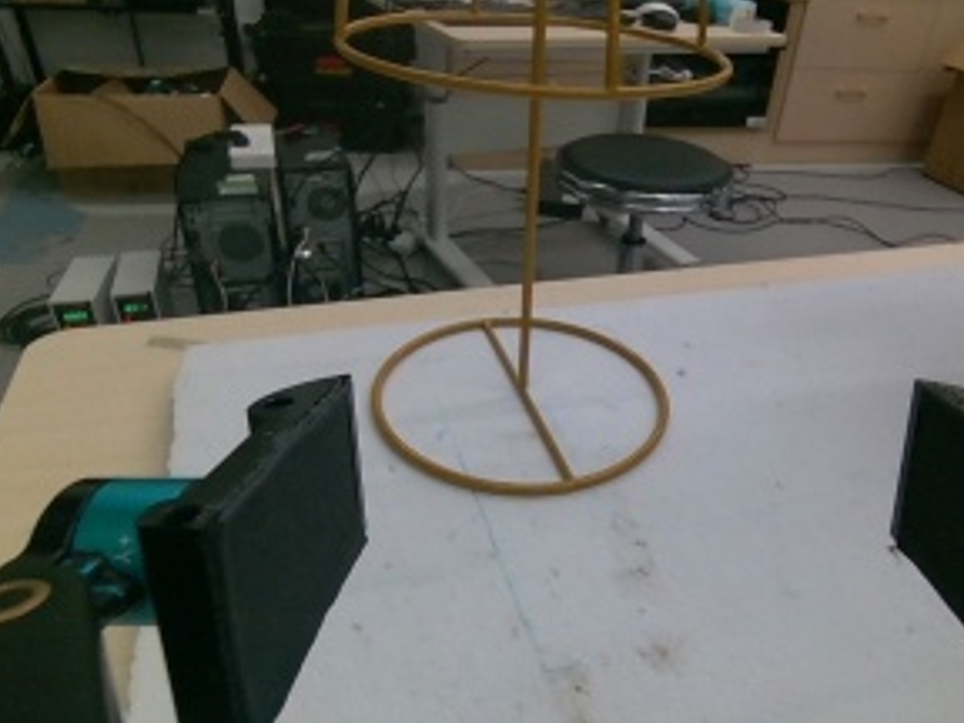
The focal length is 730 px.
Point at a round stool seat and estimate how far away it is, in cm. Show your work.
Position in the image: (630, 172)
Edge pixels: (560, 172), (731, 172)
Size in pixels = 731 - 560 = 171 px
True size ≈ 30.2 cm
Distance from the camera = focal length * true size / size in pixels = 730 * 30.2 / 171 = 128.9 cm
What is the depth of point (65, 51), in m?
2.675
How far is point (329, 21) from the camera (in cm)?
261.3
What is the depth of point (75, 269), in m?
1.547
